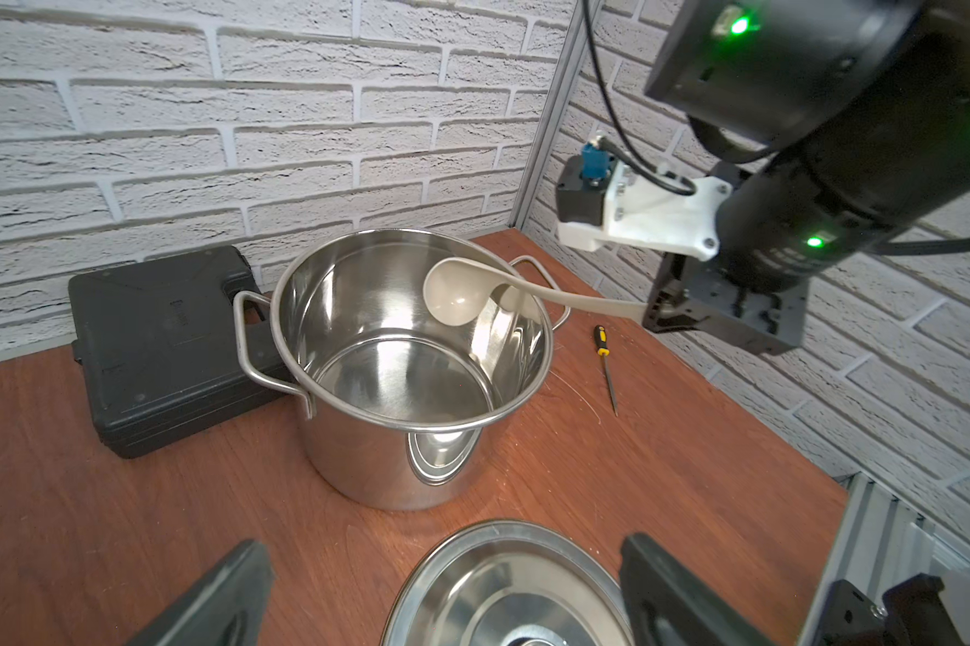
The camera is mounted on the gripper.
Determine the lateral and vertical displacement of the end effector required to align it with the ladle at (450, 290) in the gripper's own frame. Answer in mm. Right 4 mm and down 67 mm
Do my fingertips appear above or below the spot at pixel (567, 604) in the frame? Above
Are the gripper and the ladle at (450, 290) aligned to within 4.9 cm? No
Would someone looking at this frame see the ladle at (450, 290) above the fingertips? Yes
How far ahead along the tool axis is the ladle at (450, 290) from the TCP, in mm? 367 mm
